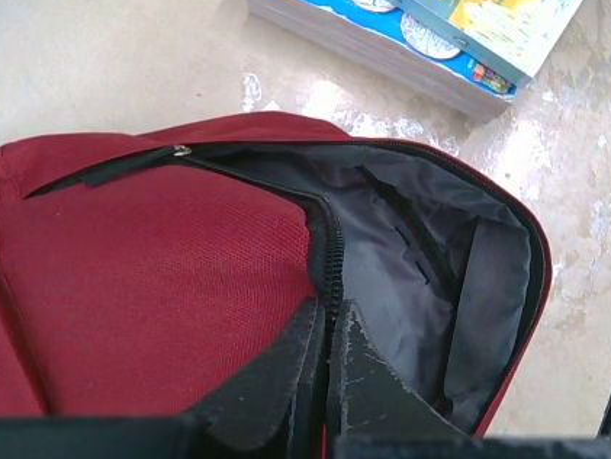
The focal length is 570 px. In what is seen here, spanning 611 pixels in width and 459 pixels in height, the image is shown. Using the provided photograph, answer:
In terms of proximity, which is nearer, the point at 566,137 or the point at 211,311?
the point at 211,311

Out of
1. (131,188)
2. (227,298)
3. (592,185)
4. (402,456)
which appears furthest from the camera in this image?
(592,185)

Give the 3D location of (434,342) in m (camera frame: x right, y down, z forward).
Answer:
(0.085, 0.074, 0.367)

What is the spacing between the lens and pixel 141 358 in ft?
0.700

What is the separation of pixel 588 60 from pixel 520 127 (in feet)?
0.267

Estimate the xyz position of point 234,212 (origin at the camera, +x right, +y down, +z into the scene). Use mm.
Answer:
(-24, -6, 198)

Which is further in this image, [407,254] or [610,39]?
[610,39]

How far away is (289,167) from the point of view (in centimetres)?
36.6

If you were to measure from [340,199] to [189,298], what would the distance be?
194mm

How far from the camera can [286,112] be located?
1.353 ft

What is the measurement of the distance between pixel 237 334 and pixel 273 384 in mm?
102

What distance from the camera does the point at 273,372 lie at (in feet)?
0.315

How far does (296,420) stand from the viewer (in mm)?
78

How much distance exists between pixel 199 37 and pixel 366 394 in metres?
0.382

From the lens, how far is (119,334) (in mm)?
217

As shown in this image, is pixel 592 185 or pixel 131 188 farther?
pixel 592 185

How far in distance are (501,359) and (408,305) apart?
83mm

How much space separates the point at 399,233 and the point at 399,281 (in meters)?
0.032

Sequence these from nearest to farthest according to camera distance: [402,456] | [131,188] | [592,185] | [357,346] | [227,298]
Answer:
[402,456]
[357,346]
[227,298]
[131,188]
[592,185]

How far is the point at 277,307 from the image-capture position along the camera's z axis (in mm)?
183

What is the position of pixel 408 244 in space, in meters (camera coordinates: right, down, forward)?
(0.070, 0.010, 0.379)

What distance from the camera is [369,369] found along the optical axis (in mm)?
97

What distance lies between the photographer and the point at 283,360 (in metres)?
0.101
